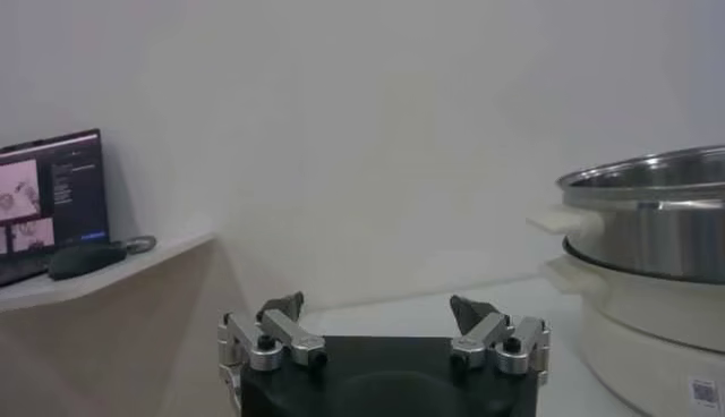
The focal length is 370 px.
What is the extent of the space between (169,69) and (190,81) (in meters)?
0.05

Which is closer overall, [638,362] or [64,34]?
[638,362]

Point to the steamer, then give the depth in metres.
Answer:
(651, 245), 0.291 metres

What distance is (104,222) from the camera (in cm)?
76.6

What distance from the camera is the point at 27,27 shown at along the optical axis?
0.80 m

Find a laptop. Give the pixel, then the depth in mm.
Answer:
(51,203), 781 mm

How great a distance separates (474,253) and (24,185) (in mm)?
961

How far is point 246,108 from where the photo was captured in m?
0.76

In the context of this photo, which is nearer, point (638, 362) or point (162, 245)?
point (638, 362)

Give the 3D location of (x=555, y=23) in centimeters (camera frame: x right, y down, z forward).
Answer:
(35.0, -34.1, 67.5)

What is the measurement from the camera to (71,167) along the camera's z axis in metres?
0.78

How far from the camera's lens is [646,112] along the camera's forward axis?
67.4 centimetres

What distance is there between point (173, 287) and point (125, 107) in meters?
0.41

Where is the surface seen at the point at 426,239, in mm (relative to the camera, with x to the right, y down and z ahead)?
(125, 59, 753)

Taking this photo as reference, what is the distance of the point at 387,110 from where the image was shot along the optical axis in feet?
2.39

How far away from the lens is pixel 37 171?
789 mm

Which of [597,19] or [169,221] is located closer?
[597,19]

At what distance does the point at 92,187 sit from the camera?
772 mm

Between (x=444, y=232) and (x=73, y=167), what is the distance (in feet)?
2.59
